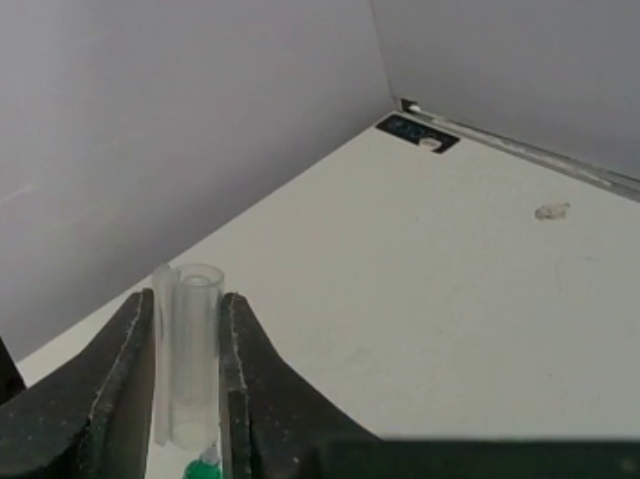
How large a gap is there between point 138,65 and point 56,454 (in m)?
0.691

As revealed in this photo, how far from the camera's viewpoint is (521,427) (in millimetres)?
527

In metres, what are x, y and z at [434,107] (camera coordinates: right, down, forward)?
(0.135, -0.159, 0.880)

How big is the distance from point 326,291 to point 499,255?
158 millimetres

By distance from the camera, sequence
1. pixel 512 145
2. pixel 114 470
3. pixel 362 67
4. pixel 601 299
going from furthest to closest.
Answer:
pixel 362 67, pixel 512 145, pixel 601 299, pixel 114 470

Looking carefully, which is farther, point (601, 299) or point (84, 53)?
point (84, 53)

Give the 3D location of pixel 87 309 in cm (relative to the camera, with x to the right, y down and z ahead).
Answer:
(-26.6, 8.1, 78.5)

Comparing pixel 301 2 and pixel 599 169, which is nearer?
pixel 599 169

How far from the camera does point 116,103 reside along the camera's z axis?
27.83 inches

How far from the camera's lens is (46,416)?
0.080 meters

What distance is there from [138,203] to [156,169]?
0.143 ft

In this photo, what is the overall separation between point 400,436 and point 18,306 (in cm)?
43.4

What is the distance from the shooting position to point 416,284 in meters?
0.658

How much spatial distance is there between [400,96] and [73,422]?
875 millimetres

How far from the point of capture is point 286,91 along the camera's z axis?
0.832 m

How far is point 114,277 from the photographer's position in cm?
79.0

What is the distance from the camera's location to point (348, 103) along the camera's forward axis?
0.896 meters

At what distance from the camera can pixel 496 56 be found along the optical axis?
75.9 cm

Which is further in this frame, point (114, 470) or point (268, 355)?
point (268, 355)

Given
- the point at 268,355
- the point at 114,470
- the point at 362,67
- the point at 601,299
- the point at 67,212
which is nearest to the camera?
the point at 114,470

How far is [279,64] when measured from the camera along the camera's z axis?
0.810 m

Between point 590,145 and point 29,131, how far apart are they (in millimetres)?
553

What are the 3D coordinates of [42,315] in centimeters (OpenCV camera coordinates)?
(-30.7, 8.4, 75.1)
